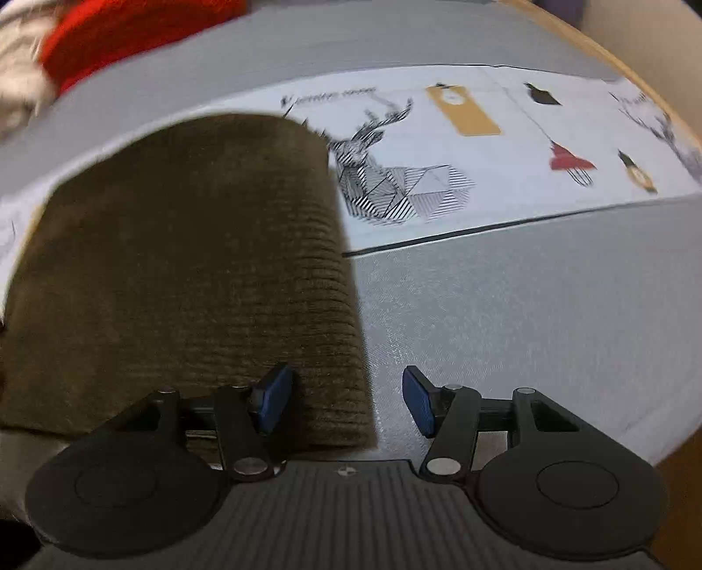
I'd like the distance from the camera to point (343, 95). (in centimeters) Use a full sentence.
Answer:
The camera sees point (343, 95) at a depth of 32 centimeters.
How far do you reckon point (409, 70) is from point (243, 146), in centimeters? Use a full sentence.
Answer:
The vector from point (409, 70) to point (243, 146) has a length of 28 centimeters.
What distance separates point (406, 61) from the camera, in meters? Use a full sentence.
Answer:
The camera sees point (406, 61) at a depth of 0.37 meters.
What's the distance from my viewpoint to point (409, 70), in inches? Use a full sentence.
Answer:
From the viewpoint of this photo, point (409, 70) is 14 inches away.
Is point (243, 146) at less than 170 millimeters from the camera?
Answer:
No.
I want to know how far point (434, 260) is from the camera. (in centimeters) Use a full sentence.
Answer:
Seen from the camera, point (434, 260) lies at a depth of 22 centimeters.
